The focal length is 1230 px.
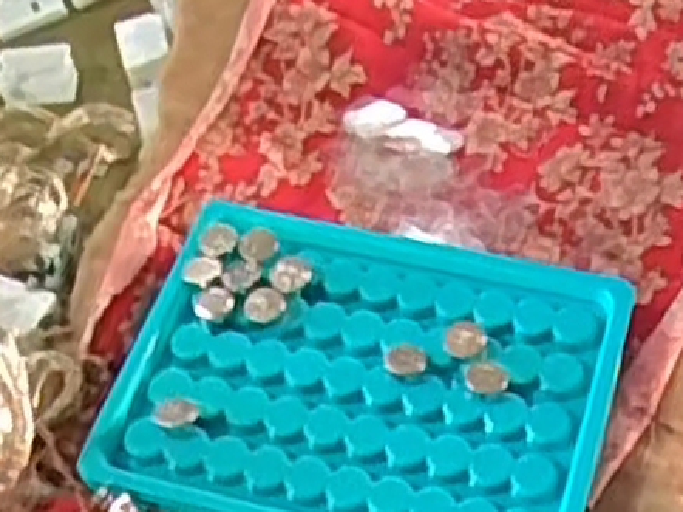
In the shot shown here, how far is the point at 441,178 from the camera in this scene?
40.2 centimetres

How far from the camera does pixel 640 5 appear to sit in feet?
1.428

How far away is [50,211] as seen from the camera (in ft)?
1.320

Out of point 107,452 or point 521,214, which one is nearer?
point 107,452

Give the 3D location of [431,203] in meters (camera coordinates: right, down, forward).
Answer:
(0.029, -0.017, 0.397)

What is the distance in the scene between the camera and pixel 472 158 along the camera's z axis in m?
0.405

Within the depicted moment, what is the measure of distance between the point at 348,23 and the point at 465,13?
0.153 ft

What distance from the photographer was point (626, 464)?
33.2 centimetres

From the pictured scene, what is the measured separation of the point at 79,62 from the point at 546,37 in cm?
17.1

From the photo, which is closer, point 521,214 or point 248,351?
point 248,351

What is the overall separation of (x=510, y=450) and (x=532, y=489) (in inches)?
0.48

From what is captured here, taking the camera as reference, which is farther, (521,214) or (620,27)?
(620,27)

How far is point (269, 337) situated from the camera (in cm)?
35.3

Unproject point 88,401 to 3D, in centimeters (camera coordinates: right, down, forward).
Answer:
(-7.2, 4.2, 36.3)

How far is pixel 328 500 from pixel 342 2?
0.186 m

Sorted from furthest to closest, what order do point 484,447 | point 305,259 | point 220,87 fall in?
point 220,87 → point 305,259 → point 484,447

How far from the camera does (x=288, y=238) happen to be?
0.369 metres

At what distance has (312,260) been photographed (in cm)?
36.4

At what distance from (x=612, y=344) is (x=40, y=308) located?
17.2 centimetres

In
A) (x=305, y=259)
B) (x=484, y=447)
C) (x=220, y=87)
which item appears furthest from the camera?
(x=220, y=87)

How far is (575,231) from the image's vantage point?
0.384m

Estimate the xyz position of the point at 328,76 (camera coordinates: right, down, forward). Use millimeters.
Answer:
(-4, -61, 426)

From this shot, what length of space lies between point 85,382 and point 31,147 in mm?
107
